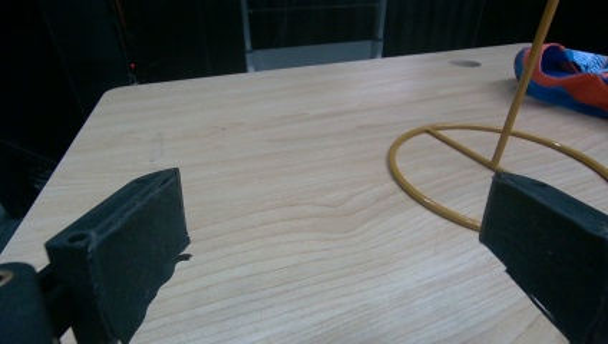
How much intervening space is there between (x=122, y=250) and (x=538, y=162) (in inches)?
11.56

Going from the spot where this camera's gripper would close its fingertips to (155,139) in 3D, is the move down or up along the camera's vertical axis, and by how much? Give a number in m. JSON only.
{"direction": "up", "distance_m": 0.039}

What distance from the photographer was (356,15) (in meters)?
1.805

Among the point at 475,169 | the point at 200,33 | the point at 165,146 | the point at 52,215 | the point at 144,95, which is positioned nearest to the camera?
the point at 52,215

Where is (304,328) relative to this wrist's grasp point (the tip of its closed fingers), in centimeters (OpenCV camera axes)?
(-0.9, 6.2, 2.5)

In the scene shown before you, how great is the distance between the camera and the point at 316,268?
16.6 centimetres

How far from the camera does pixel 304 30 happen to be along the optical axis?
1754mm

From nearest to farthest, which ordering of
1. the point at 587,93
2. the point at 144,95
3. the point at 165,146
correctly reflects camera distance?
the point at 165,146
the point at 587,93
the point at 144,95

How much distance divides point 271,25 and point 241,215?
1.689 metres

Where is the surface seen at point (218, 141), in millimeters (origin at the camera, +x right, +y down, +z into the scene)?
(-81, -30, 297)

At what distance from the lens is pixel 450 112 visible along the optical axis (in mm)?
344

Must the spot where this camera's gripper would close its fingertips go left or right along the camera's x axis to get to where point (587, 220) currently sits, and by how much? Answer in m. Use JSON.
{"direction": "right", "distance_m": 0.050}

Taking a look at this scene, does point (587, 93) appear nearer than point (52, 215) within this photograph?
No

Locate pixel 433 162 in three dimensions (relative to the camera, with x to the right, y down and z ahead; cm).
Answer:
(10.5, -0.8, 25.3)

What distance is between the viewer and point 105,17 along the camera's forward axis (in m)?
1.070

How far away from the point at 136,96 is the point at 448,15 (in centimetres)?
251.5

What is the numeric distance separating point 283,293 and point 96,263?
11.1 cm

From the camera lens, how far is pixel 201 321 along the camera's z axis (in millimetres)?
142

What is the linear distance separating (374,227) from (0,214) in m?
1.406

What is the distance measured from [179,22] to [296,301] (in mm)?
1651

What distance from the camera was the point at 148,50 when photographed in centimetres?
169.8

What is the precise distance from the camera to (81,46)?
107.5 centimetres

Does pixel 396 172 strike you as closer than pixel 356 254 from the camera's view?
No

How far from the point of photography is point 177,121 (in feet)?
1.120

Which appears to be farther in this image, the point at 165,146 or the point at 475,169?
the point at 165,146

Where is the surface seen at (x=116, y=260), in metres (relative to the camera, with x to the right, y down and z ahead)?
(-0.037, 0.017, 0.061)

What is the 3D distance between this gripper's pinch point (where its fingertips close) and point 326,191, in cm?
11.2
